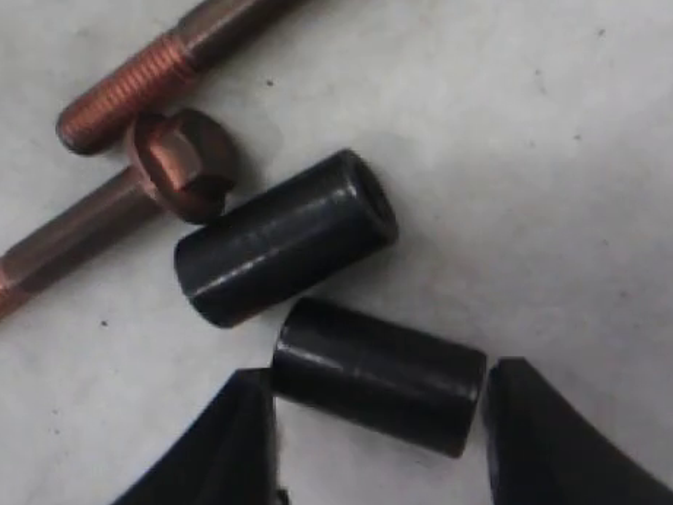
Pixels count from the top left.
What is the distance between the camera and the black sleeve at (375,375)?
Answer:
approx. 0.120m
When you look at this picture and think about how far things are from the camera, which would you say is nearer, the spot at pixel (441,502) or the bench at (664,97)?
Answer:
the bench at (664,97)
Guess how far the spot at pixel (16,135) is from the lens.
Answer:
approx. 0.131m
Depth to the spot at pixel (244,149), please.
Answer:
approx. 0.126m
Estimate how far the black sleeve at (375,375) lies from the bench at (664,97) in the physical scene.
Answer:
approx. 0.065m
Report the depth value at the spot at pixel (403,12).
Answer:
approx. 0.114m
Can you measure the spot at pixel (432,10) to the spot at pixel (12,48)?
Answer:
approx. 0.073m
